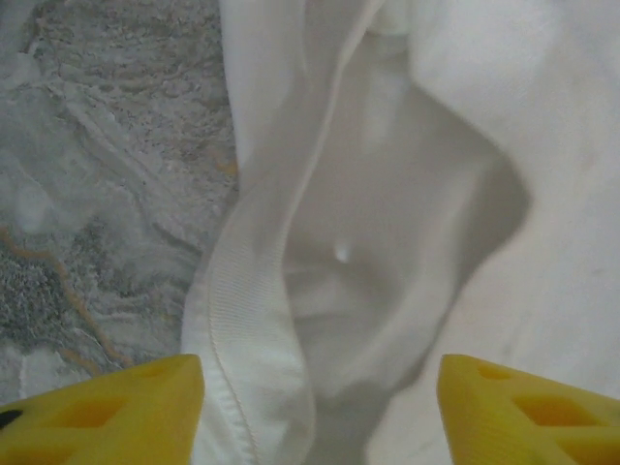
Prompt: So how far away from us is the point at (446, 178) in this picture (cm)? Roughly is fine. Tell me briefly.
Response: Somewhere near 13 cm.

Prompt: Need depth of the point at (221, 335) from the camera. Give it in cm. Roughly is fine. Tell me briefly.
Response: Its depth is about 12 cm.

Prompt: Next: the point at (361, 95) or the point at (486, 365), which is closer to the camera? Tell me briefly.
Response: The point at (486, 365) sits closer.

